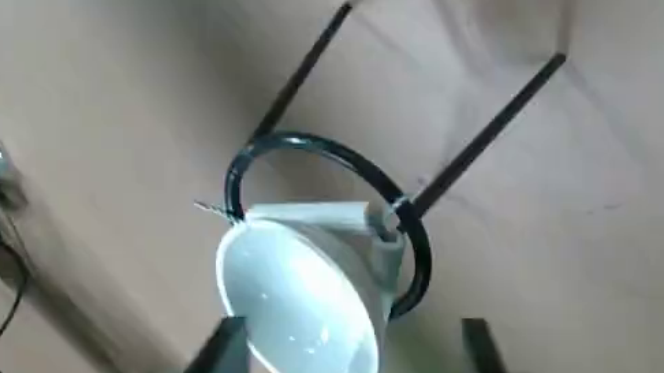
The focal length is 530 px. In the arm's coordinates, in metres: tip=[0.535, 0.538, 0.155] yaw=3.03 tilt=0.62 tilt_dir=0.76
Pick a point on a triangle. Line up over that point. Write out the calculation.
Triangle: pixel (314, 213)
Spot straight below the gripper: (366, 322)
Error right in the image: about -0.023 m
Error up in the image: about 0.025 m
Image right, in the arm's axes = (cos(yaw), sin(yaw)) = (cos(3.03), sin(3.03)) = (-0.994, 0.111)
Image up, in the arm's axes = (-sin(yaw), cos(yaw)) = (-0.111, -0.994)
Move = error right * image right + error up * image up = -0.023 * (-0.994, 0.111) + 0.025 * (-0.111, -0.994) = (0.020, -0.027) m
New position = tip + move = (0.535, 0.538) + (0.020, -0.027) = (0.555, 0.511) m
Distance to move = sqrt(0.020^2 + (-0.027)^2) = 0.034 m
Lined up before the move (within 0.02 m)? 0.034 >= 0.02, so no
